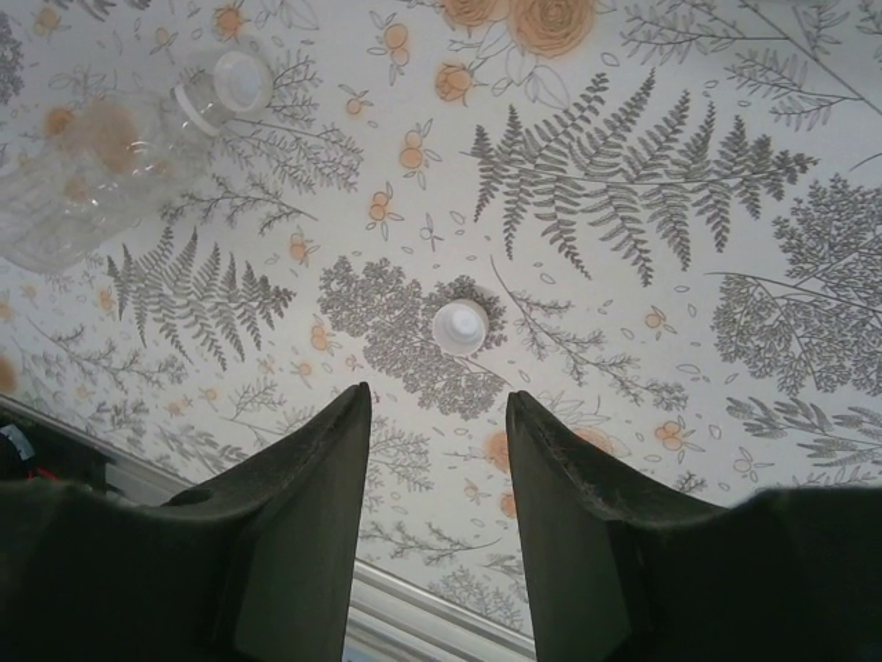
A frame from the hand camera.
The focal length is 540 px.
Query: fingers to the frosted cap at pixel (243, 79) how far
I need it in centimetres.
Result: 24.9 centimetres.
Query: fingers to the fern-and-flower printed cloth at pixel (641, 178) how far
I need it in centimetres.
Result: 17.7 centimetres.
